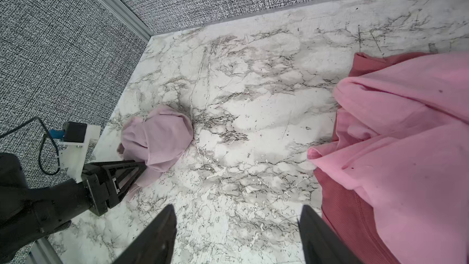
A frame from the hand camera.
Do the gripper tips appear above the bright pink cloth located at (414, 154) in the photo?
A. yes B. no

B

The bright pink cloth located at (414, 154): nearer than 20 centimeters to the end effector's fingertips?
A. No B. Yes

B

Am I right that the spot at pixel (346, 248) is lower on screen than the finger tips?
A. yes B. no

A

